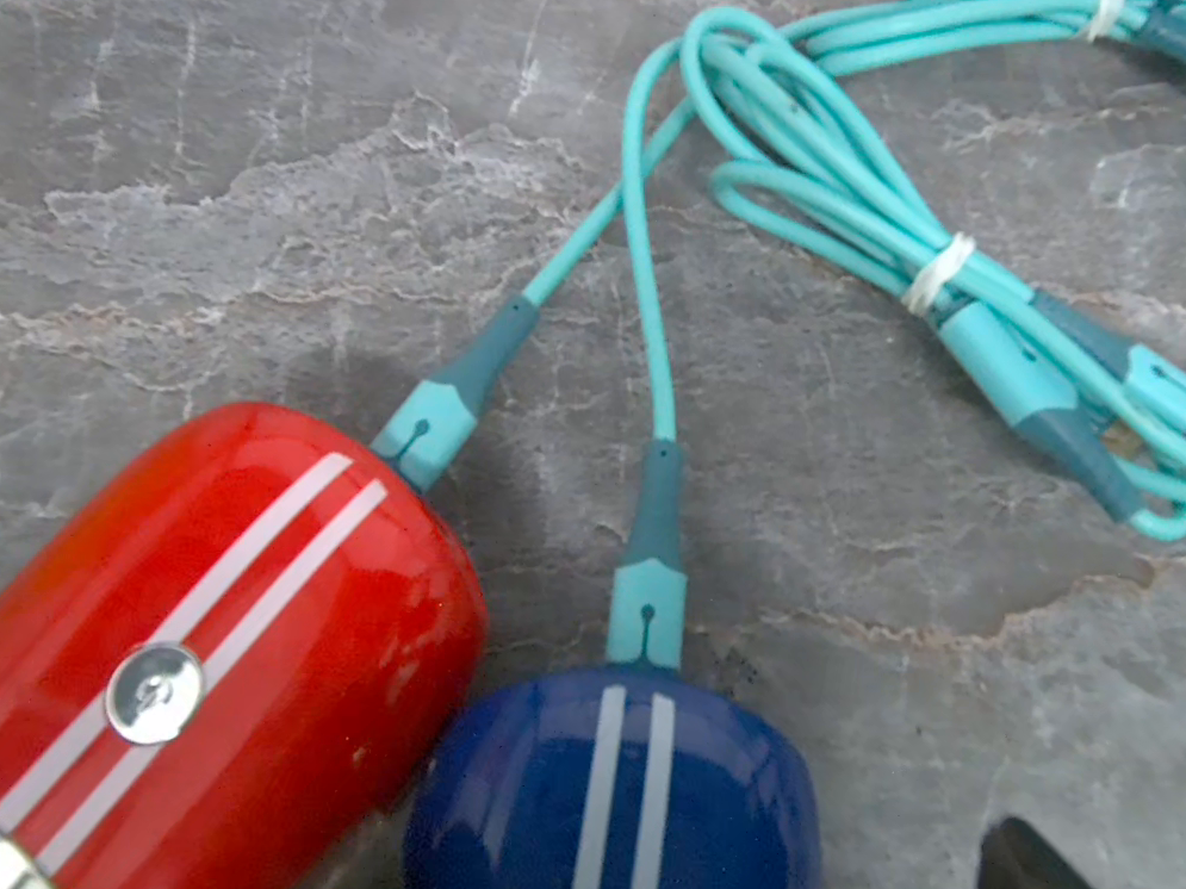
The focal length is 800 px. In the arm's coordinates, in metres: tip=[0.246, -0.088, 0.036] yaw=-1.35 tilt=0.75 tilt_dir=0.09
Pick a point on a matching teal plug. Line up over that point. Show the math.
Matching teal plug: pixel (435, 420)
Spot straight below the gripper: (694, 843)
Error right in the image ≈ -0.037 m
Error up in the image ≈ 0.051 m
Image right, in the arm's axes = (cos(yaw), sin(yaw)) = (cos(-1.35), sin(-1.35)) = (0.219, -0.976)
Image up, in the arm's axes = (-sin(yaw), cos(yaw)) = (0.976, 0.219)
Move = error right · image right + error up · image up = -0.037 · (0.219, -0.976) + 0.051 · (0.976, 0.219) = (0.042, 0.047) m
Goal = tip + move = (0.246, -0.088) + (0.042, 0.047) = (0.288, -0.041) m
Length of the move = √(0.042² + 0.047²) = 0.063 m
Lined up before moving (within 0.02 m)? 0.063 ≥ 0.02, so no
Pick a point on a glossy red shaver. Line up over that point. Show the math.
Glossy red shaver: pixel (205, 688)
Spot straight below the gripper: (694, 843)
Error right in the image ≈ -0.058 m
Error up in the image ≈ 0.016 m
Image right, in the arm's axes = (cos(yaw), sin(yaw)) = (cos(-1.35), sin(-1.35)) = (0.219, -0.976)
Image up, in the arm's axes = (-sin(yaw), cos(yaw)) = (0.976, 0.219)
Move = error right · image right + error up · image up = -0.058 · (0.219, -0.976) + 0.016 · (0.976, 0.219) = (0.003, 0.060) m
Goal = tip + move = (0.246, -0.088) + (0.003, 0.060) = (0.249, -0.028) m
Length of the move = √(0.003² + 0.060²) = 0.060 m
Lined up before moving (within 0.02 m)? 0.060 ≥ 0.02, so no
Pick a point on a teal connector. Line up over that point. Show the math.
Teal connector: pixel (650, 578)
Spot straight below the gripper: (694, 843)
Error right in the image ≈ -0.005 m
Error up in the image ≈ 0.030 m
Image right, in the arm's axes = (cos(yaw), sin(yaw)) = (cos(-1.35), sin(-1.35)) = (0.219, -0.976)
Image up, in the arm's axes = (-sin(yaw), cos(yaw)) = (0.976, 0.219)
Move = error right · image right + error up · image up = -0.005 · (0.219, -0.976) + 0.030 · (0.976, 0.219) = (0.028, 0.011) m
Goal = tip + move = (0.246, -0.088) + (0.028, 0.011) = (0.274, -0.077) m
Length of the move = √(0.028² + 0.011²) = 0.030 m
Lined up before moving (within 0.02 m)? 0.030 ≥ 0.02, so no
